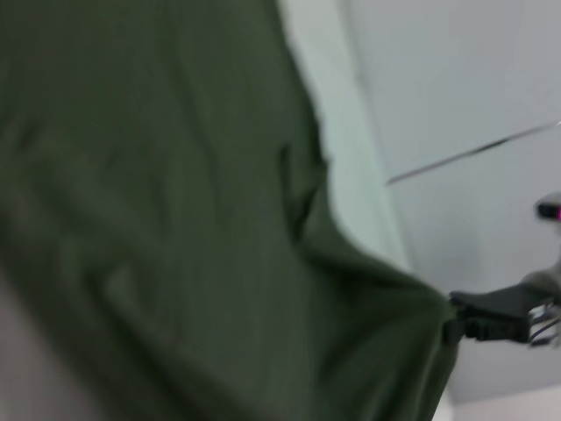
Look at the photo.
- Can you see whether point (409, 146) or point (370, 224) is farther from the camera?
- point (409, 146)
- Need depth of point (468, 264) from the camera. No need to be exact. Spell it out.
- nine hundred four millimetres
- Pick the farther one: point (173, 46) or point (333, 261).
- point (333, 261)
